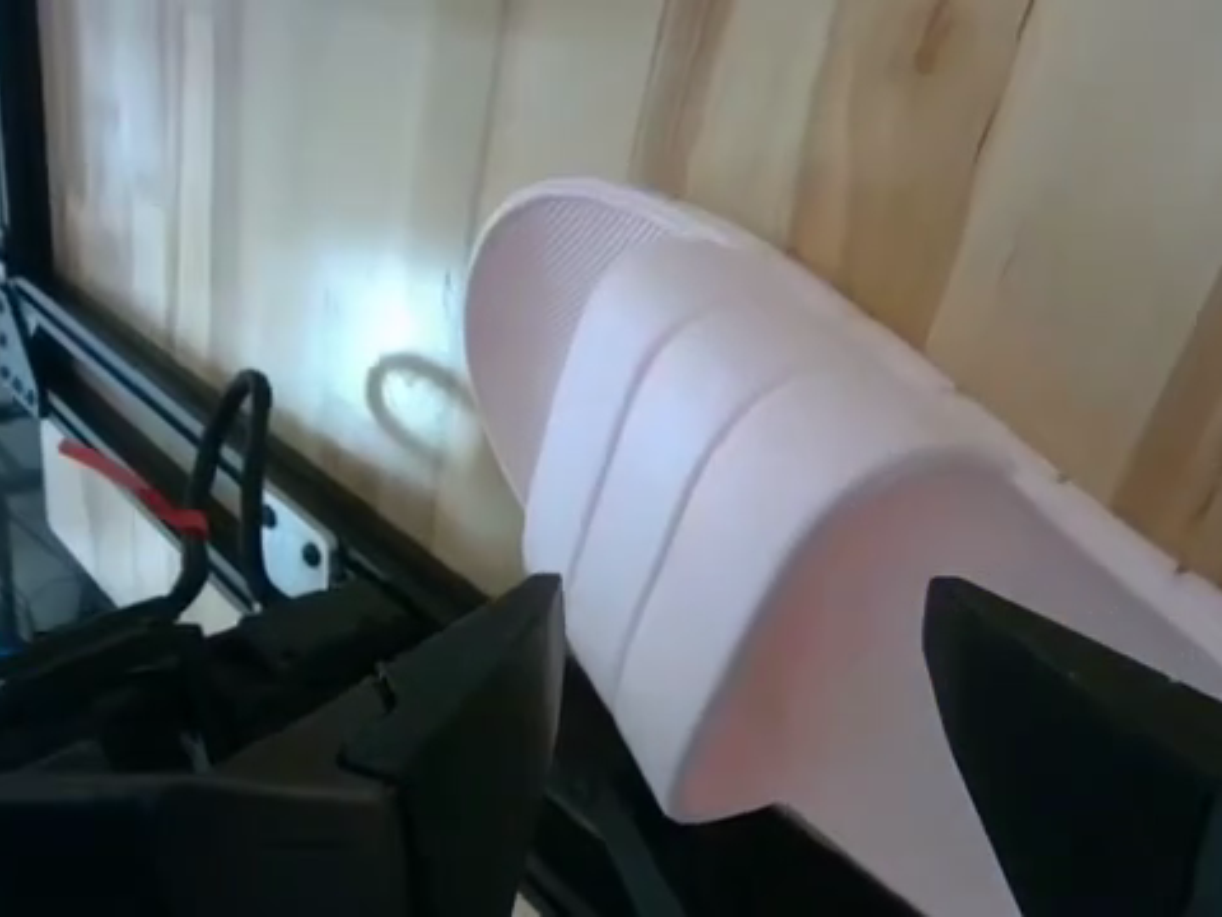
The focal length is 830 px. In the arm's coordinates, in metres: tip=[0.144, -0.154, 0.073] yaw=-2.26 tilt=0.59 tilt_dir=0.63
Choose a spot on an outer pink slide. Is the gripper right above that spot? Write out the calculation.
Outer pink slide: at (762, 472)
Going straight down, the gripper lands at: (826, 557)
Offset right in the image ≈ -0.012 m
Offset up in the image ≈ 0.012 m
Image right, in the arm's axes = (cos(yaw), sin(yaw)) = (cos(-2.26), sin(-2.26)) = (-0.636, -0.772)
Image up, in the arm's axes = (-sin(yaw), cos(yaw)) = (0.772, -0.636)
Move = offset right × image right + offset up × image up = -0.012 × (-0.636, -0.772) + 0.012 × (0.772, -0.636) = (0.017, 0.002) m
New position = tip + move = (0.144, -0.154) + (0.017, 0.002) = (0.161, -0.152) m
Distance to move = √(0.017² + 0.002²) = 0.017 m
Lined up (within 0.02 m)? 0.017 < 0.02, so yes
